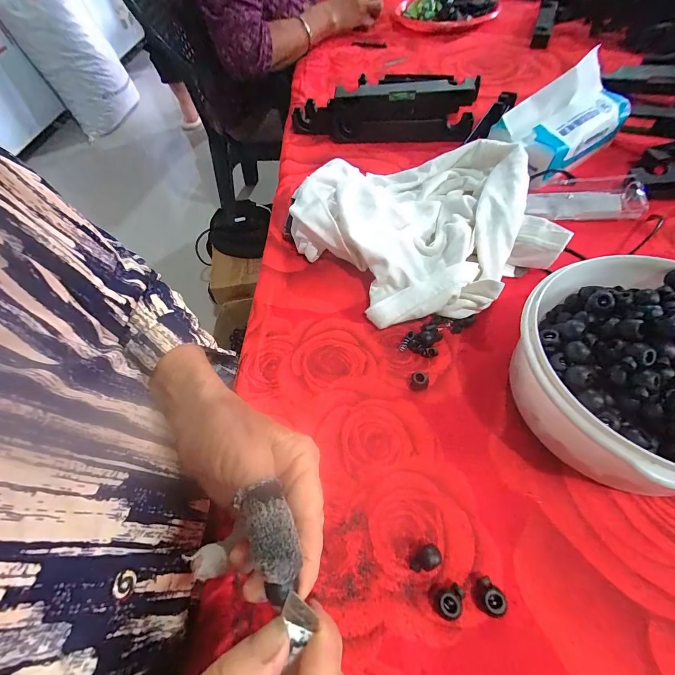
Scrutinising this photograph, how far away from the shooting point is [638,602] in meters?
0.201

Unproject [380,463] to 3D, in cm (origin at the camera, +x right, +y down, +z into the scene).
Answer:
(3.3, 9.5, 25.7)

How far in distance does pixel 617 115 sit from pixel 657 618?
495mm

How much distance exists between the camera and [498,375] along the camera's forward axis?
0.292 metres

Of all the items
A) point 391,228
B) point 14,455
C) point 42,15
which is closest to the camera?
point 14,455

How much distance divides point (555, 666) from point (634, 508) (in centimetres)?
10.9

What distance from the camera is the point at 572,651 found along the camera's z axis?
0.193m

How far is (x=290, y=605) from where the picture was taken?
0.154 meters

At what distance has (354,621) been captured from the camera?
0.205 meters

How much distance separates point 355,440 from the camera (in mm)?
266

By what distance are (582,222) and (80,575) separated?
1.643 feet

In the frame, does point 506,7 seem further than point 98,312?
Yes

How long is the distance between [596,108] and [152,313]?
51.9cm

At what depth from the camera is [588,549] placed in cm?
21.8

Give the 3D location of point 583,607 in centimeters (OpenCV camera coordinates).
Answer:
(14.7, 16.1, 20.3)

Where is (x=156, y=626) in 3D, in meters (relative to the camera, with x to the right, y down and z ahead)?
(-0.100, 0.159, 0.187)

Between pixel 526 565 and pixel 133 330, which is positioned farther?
pixel 133 330

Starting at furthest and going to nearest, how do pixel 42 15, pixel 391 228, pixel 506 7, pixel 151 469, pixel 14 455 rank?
1. pixel 42 15
2. pixel 506 7
3. pixel 391 228
4. pixel 151 469
5. pixel 14 455

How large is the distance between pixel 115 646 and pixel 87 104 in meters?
1.947

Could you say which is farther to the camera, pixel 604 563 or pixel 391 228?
pixel 391 228

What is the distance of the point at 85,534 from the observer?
6.34 inches

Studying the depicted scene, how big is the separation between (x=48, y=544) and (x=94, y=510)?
0.073 ft

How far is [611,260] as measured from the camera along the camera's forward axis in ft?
0.822
